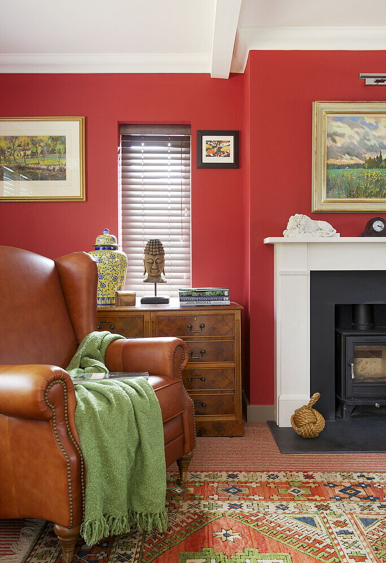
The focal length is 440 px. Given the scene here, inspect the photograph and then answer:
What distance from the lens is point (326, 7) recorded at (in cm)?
273

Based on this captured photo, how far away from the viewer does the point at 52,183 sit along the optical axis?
11.1 ft

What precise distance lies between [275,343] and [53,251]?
1.81 metres

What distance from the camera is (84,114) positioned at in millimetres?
3395

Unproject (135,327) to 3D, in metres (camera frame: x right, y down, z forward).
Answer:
(-0.36, 0.29, 2.78)

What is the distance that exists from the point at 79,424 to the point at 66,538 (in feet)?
1.21

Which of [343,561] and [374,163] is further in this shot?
[374,163]

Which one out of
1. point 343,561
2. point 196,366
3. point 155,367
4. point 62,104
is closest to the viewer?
point 343,561

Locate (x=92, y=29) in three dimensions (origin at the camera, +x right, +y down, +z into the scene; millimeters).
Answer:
(-659, -1660, 2952)

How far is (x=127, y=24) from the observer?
114 inches

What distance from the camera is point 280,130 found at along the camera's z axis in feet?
10.0

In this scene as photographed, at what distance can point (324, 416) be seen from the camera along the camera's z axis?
3.02m

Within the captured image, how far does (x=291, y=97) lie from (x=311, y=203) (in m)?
0.73

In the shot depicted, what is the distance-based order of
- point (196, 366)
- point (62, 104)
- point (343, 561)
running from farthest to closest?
point (62, 104) → point (196, 366) → point (343, 561)

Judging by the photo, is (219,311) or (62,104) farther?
(62,104)

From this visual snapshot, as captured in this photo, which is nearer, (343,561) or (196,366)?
(343,561)

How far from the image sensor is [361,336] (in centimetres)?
300

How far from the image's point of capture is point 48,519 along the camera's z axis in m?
1.49

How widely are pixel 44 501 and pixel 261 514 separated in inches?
35.6

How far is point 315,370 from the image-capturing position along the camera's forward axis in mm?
3018

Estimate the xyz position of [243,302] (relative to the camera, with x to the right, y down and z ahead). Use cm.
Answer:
(39, 17, 341)

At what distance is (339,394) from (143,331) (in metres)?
1.43

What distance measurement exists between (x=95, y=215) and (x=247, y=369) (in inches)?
64.4
